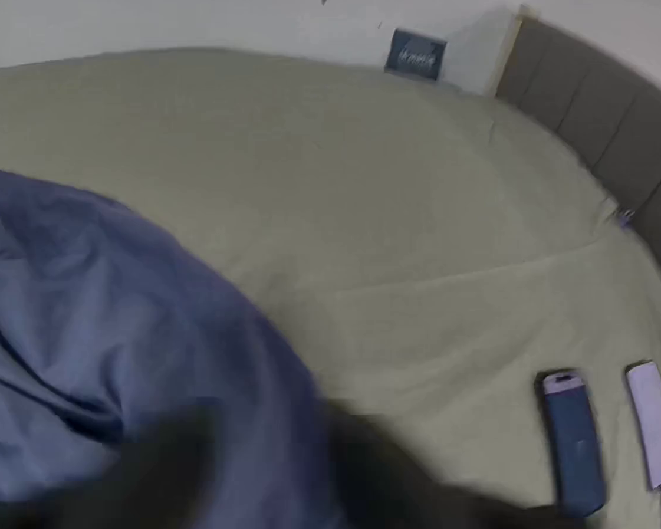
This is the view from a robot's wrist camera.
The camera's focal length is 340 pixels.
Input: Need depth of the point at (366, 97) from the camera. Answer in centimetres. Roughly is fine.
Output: 63 centimetres
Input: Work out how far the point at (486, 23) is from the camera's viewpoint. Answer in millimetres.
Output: 818 millimetres
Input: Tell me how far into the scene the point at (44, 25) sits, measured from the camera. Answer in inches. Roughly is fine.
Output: 22 inches
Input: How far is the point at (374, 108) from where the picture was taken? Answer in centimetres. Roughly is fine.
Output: 59 centimetres
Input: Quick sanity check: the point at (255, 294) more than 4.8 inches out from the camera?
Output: Yes
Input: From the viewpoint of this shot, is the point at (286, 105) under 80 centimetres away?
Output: Yes
